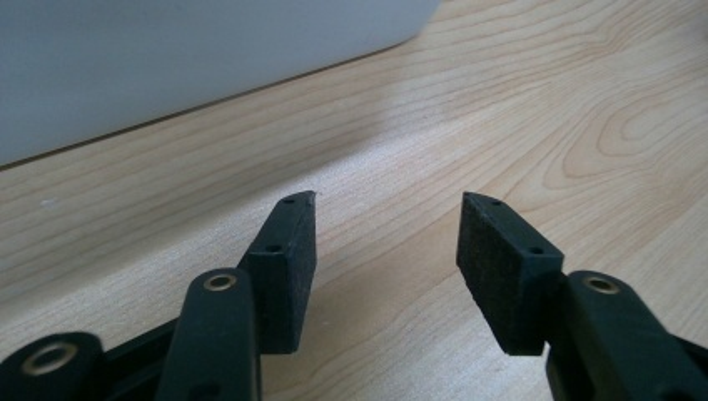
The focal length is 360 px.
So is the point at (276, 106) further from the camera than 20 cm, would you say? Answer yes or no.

No

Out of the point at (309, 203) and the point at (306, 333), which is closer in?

point at (309, 203)

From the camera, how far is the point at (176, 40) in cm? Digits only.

10.0

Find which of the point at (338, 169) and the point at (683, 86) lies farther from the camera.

point at (683, 86)

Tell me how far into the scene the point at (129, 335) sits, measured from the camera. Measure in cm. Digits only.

10.4

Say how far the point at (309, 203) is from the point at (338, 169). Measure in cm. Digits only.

4.8

